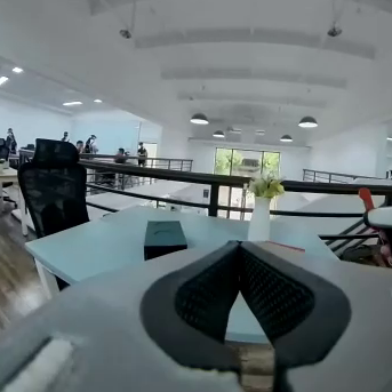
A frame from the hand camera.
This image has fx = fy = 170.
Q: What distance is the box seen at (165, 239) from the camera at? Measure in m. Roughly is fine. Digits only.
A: 0.7
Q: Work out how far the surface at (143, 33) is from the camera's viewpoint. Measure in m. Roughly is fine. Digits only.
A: 2.8
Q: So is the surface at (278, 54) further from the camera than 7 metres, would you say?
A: Nope.
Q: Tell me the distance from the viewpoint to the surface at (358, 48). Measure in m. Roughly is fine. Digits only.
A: 1.7
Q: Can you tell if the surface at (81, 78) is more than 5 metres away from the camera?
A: Nope.
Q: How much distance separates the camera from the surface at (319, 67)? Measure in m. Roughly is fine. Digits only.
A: 2.7
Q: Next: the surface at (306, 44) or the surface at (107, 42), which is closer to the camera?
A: surface at (306, 44)
